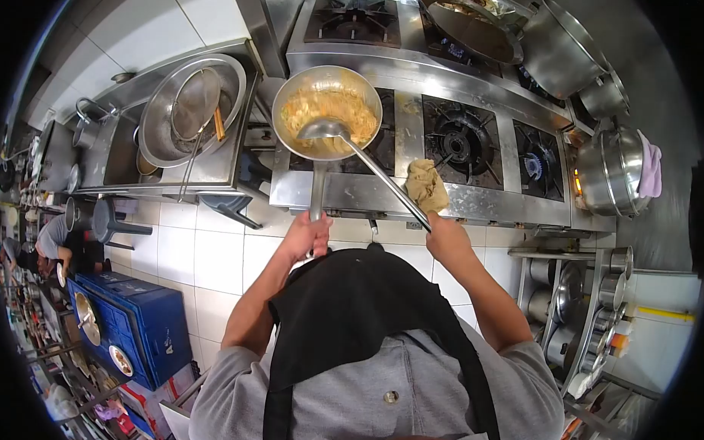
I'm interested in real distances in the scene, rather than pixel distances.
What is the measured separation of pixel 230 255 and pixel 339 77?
4.146ft

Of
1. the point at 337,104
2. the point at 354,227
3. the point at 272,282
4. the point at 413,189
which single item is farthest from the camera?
the point at 354,227

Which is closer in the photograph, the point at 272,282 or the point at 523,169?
the point at 272,282

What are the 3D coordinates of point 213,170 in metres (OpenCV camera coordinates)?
(-0.390, -0.139, 0.563)

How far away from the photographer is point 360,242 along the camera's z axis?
4.681 ft

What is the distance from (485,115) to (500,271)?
46.95 inches

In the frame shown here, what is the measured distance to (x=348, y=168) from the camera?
2.138ft

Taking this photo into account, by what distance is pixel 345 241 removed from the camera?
1.436m

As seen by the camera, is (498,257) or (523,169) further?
(498,257)

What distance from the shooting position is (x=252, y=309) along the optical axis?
375 millimetres

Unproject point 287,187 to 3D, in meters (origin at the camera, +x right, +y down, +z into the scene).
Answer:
(-0.184, -0.091, 0.646)

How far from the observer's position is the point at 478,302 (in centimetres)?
37.1

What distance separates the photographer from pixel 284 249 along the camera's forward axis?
17.90 inches

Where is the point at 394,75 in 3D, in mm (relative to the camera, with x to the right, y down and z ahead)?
(144, -490, 677)

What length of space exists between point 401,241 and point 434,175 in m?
0.912

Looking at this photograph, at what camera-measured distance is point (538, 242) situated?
4.646 ft

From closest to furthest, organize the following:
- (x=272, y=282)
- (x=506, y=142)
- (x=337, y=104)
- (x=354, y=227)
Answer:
(x=272, y=282) → (x=337, y=104) → (x=506, y=142) → (x=354, y=227)

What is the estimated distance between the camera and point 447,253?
0.413m

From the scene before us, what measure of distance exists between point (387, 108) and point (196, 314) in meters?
1.756

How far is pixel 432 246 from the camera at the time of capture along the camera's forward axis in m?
0.447

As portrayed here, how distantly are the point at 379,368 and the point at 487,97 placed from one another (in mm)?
936

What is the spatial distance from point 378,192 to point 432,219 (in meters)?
0.242

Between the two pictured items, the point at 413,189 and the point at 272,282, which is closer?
the point at 272,282
